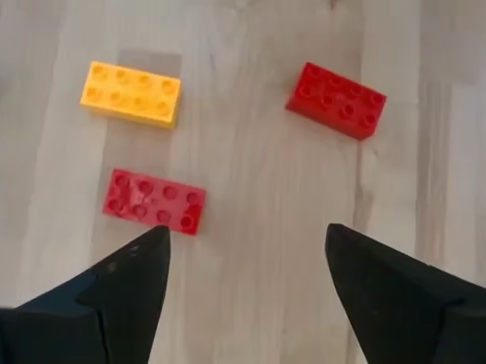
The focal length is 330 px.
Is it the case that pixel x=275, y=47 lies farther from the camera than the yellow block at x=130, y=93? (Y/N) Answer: Y
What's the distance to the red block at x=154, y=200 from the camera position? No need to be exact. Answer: 21 centimeters
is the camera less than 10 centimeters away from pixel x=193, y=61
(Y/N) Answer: N
